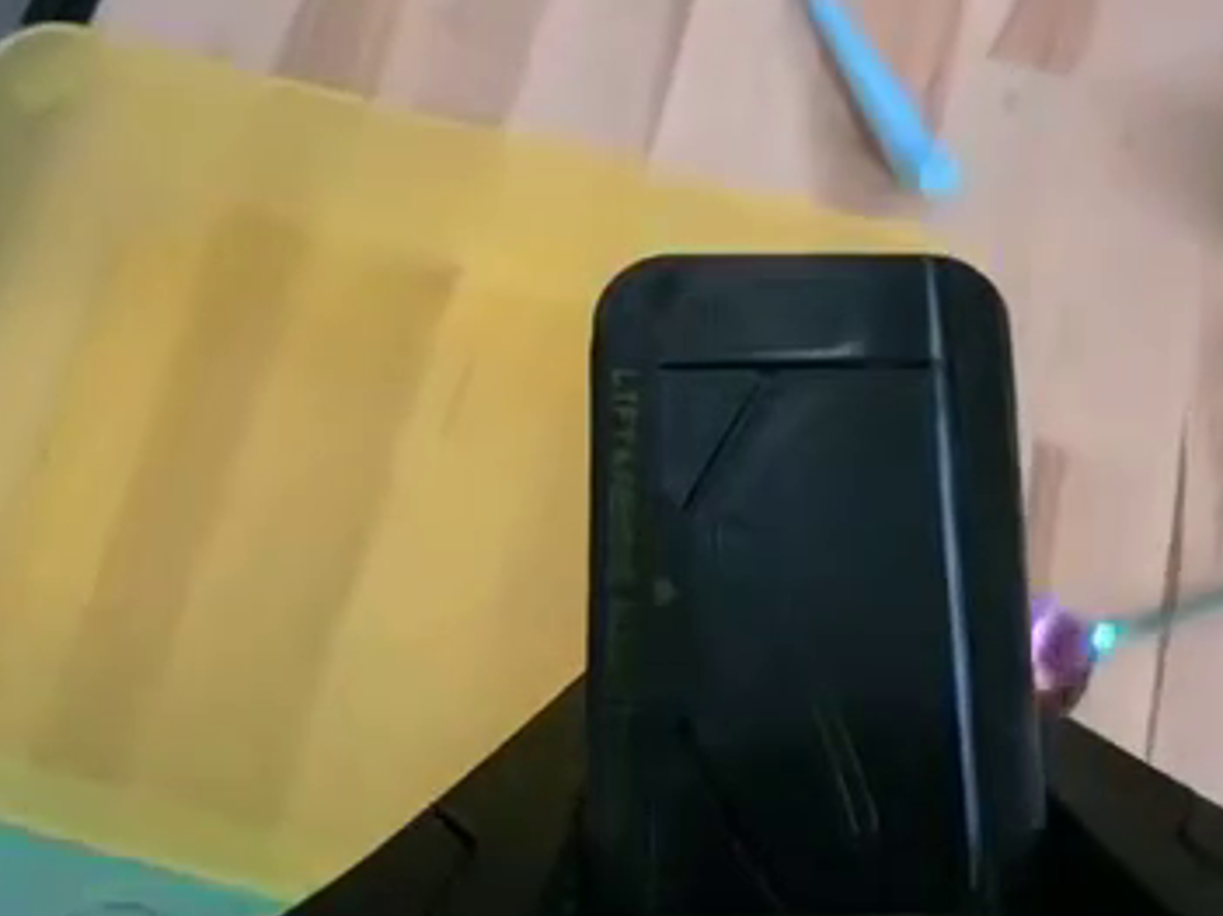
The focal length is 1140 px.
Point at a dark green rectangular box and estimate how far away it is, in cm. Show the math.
Location: (799, 663)
Edge pixels: (587, 670), (1029, 670)
Span in the image = 1029 - 587 = 442 px
Real span ≈ 3.0 cm
Distance = focal length × real span / span in the image = 1140 × 3.0 / 442 = 7.7 cm
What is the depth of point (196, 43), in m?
0.363
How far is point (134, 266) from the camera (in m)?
0.342
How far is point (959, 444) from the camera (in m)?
0.080
